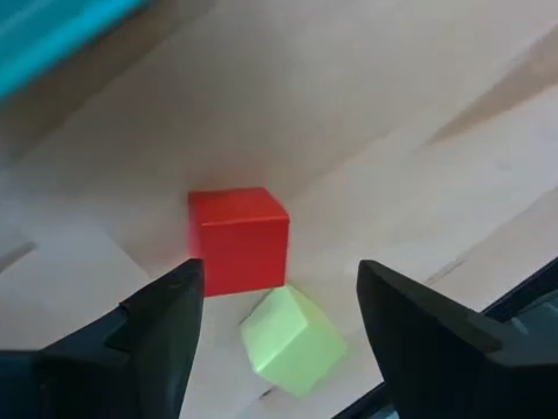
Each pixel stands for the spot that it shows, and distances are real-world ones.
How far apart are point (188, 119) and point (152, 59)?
0.022 metres

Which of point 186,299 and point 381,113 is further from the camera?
point 381,113

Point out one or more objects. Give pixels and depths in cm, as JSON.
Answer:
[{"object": "red cube", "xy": [237, 238], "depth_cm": 12.3}, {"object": "yellow-green cube", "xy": [292, 341], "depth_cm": 14.6}]

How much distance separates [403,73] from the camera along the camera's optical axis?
0.152 m

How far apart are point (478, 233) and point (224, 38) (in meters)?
0.161

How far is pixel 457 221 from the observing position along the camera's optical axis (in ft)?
0.637

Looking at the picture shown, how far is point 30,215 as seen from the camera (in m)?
0.126

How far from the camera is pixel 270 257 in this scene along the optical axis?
0.130 meters

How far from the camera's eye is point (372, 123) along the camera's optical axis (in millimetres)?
156

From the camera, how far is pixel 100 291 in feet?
0.478

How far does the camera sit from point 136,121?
12.5cm

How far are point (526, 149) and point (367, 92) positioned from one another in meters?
0.096

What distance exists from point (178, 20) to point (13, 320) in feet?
0.418

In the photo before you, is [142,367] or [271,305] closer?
[142,367]

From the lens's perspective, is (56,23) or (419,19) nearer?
(56,23)

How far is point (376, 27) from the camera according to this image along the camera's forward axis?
0.141m

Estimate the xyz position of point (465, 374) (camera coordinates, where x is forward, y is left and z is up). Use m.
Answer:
(0.064, -0.031, -0.027)

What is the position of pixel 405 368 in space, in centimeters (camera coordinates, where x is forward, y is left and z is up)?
(8.3, -2.7, -3.4)
